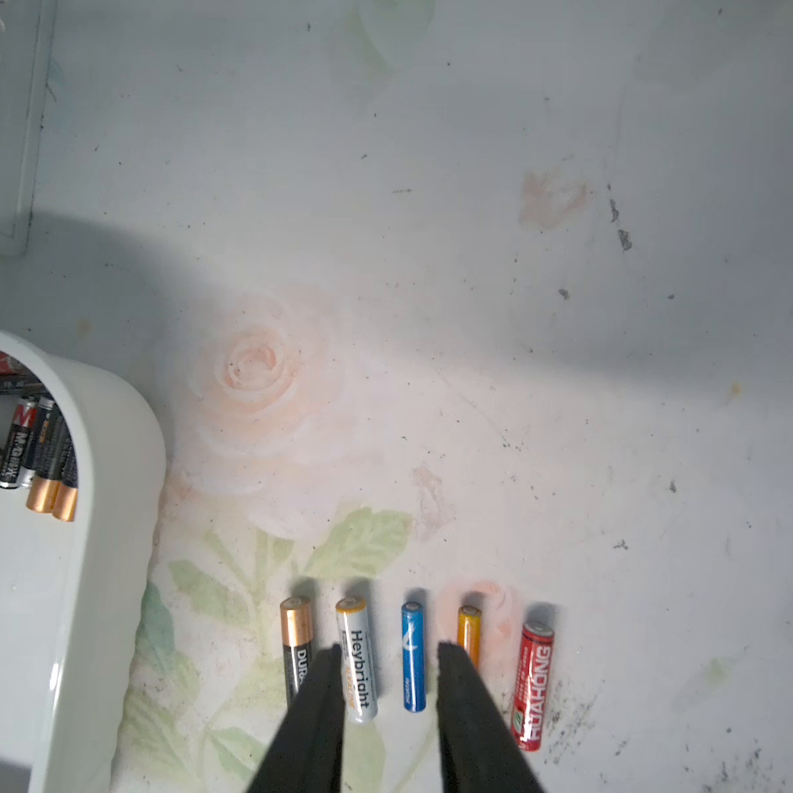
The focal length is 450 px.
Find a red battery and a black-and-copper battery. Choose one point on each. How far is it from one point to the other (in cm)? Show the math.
Red battery: pixel (538, 634), depth ≈ 19.0 cm
Black-and-copper battery: pixel (26, 406), depth ≈ 21.2 cm
Gap in the image plane ≈ 25.3 cm
Depth gap = 21.2 − 19.0 = 2.2 cm
Distance = √(gap in the image plane² + depth gap²) = √(25.3² + 2.2²) = 25.4 cm
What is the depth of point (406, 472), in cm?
20.6
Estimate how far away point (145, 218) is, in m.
0.22
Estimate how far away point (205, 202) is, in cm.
21.4
